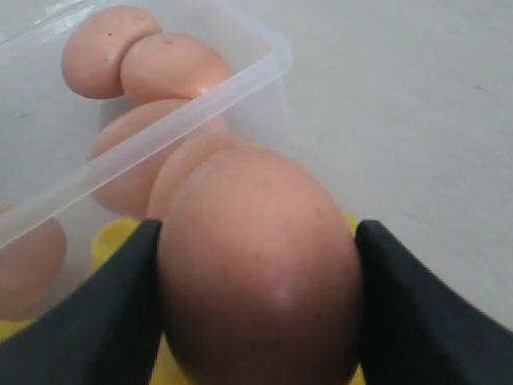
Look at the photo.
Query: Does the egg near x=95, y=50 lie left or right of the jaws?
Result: left
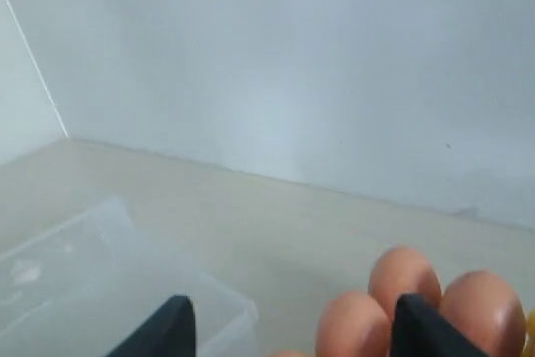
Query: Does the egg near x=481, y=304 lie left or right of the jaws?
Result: right
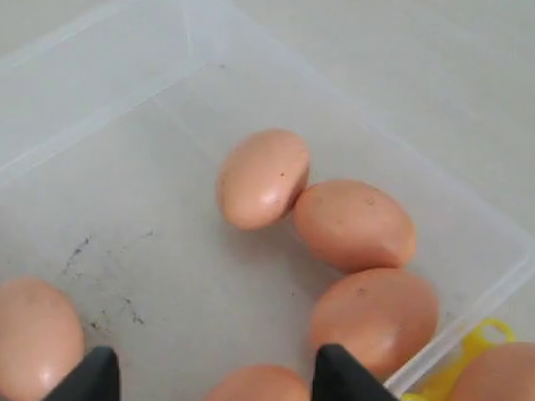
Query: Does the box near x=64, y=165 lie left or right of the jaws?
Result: left
